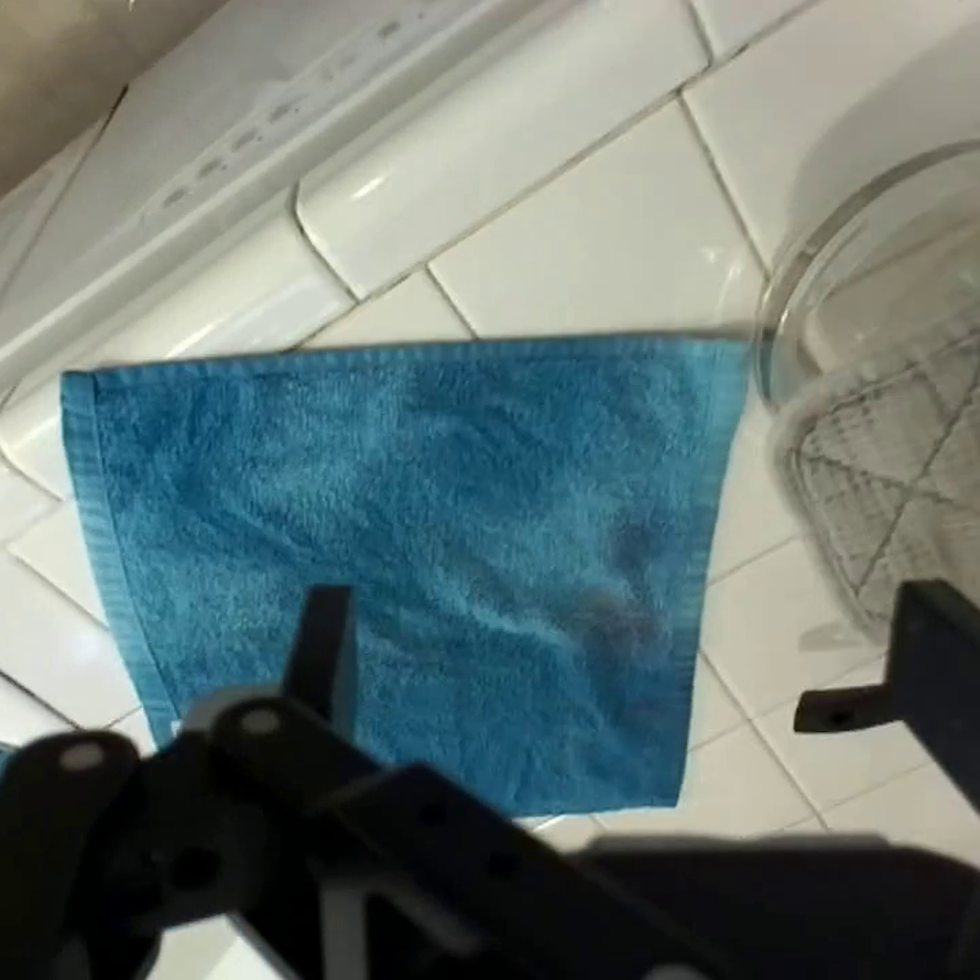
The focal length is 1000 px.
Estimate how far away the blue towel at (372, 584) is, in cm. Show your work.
Actual size ≈ 28.6 cm
Edges: (102, 597), (707, 570)
Apparent size = √((707 − 102)² + (597 − 570)²) = 606 px
Depth = focal length × actual size / apparent size = 1000 × 28.6 / 606 = 47.2 cm
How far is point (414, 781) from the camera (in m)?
0.10
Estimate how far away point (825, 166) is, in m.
0.38
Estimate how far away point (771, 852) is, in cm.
9.6
